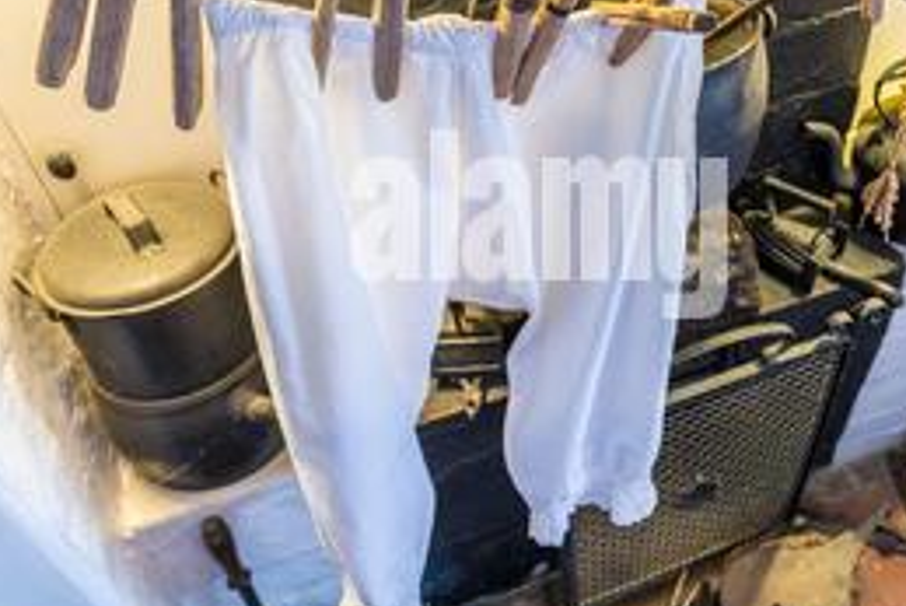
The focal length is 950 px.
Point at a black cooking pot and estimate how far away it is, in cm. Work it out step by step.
Position in the image: (148, 288)
Endpoints: (85, 204), (218, 380)
Span in the image = sqrt((218 - 85)**2 + (380 - 204)**2) = 221 px
True span ~ 25.3 cm
Depth = focal length * true span / span in the image = 950 * 25.3 / 221 = 108.8 cm
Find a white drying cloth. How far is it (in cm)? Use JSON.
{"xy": [418, 243], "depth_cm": 98.1}
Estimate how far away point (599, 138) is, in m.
0.964
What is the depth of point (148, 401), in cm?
114.2
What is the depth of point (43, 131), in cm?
123.8
